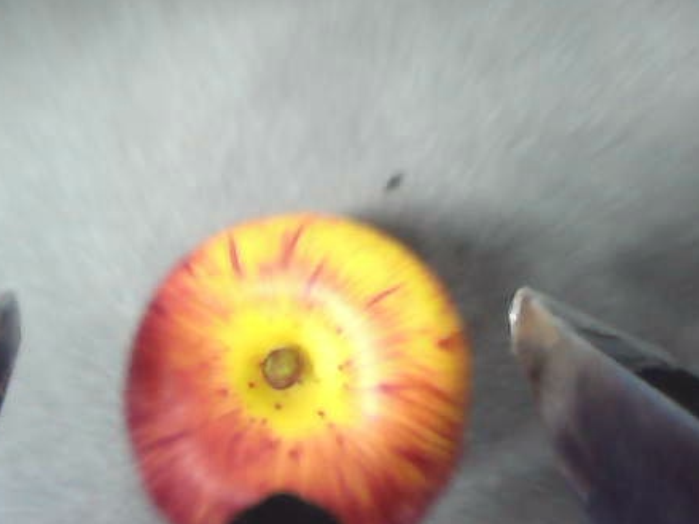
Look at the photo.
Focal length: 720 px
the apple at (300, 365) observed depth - 12.6 centimetres
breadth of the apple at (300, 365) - 6.0 centimetres
